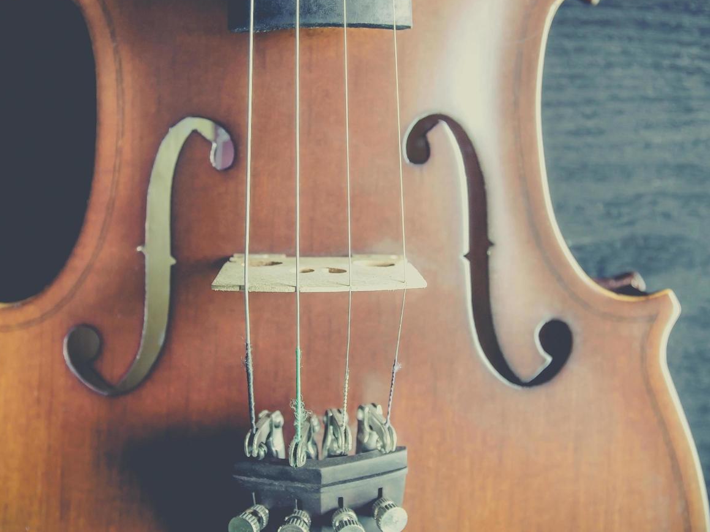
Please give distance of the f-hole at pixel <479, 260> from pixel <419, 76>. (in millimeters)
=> Somewhere around 49 mm.
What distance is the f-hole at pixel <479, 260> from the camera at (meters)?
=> I'd say 0.197 m.
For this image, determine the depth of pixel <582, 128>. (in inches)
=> Roughly 10.4 in.
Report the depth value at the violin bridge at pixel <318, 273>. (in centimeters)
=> Roughly 18.2 cm from the viewpoint.
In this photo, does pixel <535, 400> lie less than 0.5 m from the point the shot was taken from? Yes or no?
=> yes
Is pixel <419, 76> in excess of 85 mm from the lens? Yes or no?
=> yes
